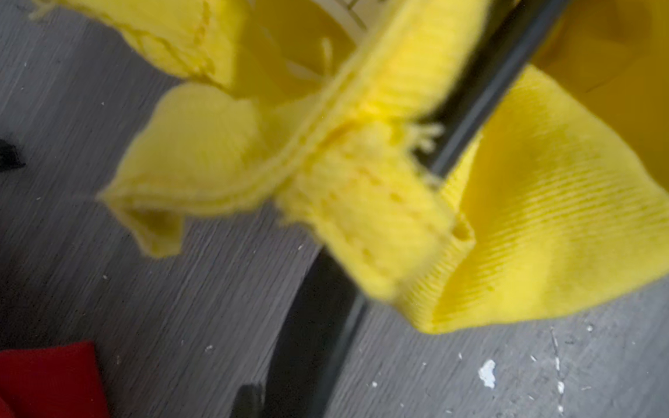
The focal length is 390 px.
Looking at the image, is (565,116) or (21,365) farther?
(21,365)

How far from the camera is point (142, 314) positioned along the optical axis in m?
0.197

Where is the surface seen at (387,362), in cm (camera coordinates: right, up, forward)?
(2.3, -6.6, 19.3)

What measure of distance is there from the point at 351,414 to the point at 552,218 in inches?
5.66

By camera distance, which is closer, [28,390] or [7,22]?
[28,390]

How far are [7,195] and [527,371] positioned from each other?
0.287m

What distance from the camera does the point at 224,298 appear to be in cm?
19.6

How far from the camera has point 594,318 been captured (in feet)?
0.633

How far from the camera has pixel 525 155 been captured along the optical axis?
0.279 ft

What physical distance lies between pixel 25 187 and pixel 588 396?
0.300 metres

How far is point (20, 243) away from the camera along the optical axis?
0.201 metres

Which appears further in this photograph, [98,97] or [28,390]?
[98,97]

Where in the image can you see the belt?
(322,325)

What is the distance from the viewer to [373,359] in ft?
0.635

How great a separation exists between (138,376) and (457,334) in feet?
0.526

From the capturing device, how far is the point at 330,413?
0.193 metres

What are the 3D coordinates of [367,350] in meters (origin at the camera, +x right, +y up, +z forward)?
(0.014, -0.062, 0.194)

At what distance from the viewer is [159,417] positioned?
0.195 m
